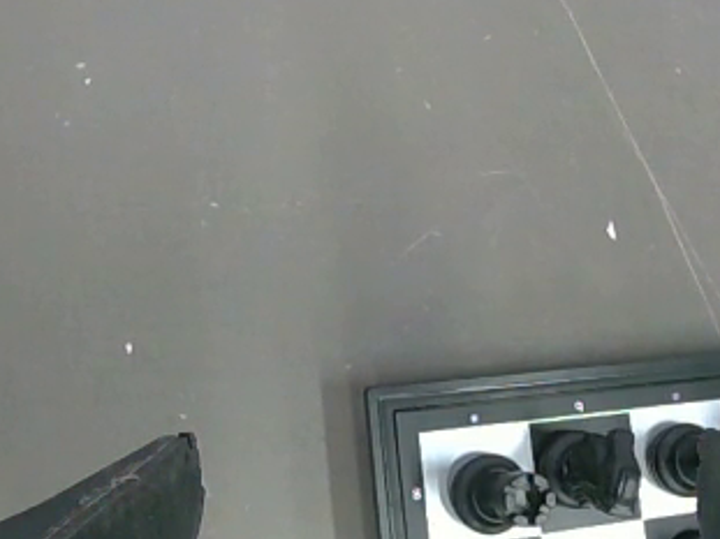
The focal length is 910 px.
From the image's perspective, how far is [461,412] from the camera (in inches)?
10.83

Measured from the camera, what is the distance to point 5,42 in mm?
290

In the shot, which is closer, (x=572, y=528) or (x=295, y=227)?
(x=572, y=528)

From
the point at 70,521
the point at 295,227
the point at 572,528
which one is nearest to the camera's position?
the point at 70,521

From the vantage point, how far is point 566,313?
1.017 feet

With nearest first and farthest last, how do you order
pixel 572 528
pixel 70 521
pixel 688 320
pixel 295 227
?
pixel 70 521
pixel 572 528
pixel 295 227
pixel 688 320

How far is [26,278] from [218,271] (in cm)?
5.6

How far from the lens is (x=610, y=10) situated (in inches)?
13.20

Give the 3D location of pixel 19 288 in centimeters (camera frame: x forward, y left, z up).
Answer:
(27.7, 10.0, -0.6)

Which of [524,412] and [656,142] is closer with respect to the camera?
[524,412]

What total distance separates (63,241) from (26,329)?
29mm

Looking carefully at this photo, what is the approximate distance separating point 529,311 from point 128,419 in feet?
0.44

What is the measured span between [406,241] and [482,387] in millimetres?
57

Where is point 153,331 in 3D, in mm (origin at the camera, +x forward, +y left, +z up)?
(282, 62, -20)

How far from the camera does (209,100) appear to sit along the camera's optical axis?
0.30 meters

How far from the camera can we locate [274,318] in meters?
0.29

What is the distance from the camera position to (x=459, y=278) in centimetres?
30.5

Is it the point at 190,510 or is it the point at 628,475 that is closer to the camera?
the point at 190,510

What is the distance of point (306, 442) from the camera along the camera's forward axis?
285 mm

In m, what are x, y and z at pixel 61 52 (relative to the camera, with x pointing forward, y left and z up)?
(0.292, 0.091, 0.066)

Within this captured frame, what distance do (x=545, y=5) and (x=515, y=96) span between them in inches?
1.47

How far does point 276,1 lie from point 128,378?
0.435 ft

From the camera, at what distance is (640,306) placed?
316mm
